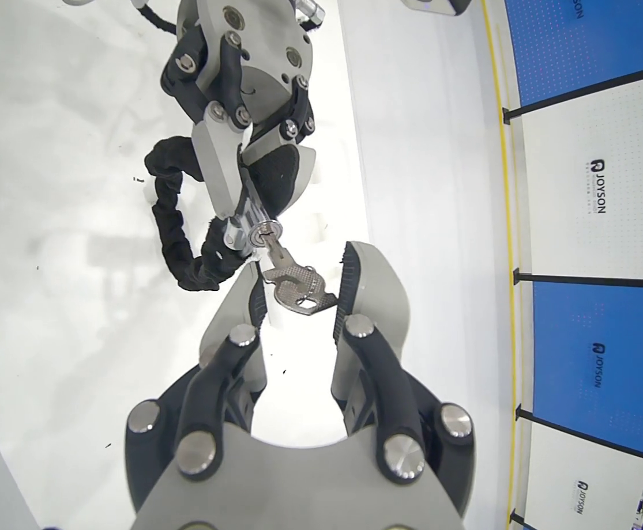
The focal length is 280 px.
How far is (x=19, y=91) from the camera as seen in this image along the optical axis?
24.7cm

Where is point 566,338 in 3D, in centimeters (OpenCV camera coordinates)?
(231.4, 69.5, 253.5)

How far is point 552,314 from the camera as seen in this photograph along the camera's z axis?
2599 millimetres

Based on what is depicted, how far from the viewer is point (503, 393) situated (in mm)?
2624

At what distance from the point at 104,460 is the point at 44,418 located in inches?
3.59

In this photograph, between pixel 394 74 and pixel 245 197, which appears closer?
pixel 245 197

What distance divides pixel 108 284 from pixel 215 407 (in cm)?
33.9

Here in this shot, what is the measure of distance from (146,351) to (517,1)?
3503 millimetres

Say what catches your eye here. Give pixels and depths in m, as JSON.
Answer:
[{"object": "silver key", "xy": [282, 261], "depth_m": 0.128}]

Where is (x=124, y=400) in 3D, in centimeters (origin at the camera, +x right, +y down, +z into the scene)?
(-25.0, 17.2, 32.7)

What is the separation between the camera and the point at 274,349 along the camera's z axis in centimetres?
45.5

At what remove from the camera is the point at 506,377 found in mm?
2632

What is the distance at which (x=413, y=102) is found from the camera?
1605mm

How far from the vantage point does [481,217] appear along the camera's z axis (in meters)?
2.193

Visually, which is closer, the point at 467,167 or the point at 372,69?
the point at 372,69

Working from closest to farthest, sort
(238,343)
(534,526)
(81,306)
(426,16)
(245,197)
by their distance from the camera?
(238,343) < (245,197) < (81,306) < (426,16) < (534,526)

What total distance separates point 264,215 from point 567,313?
10.940ft

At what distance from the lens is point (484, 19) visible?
214.0cm
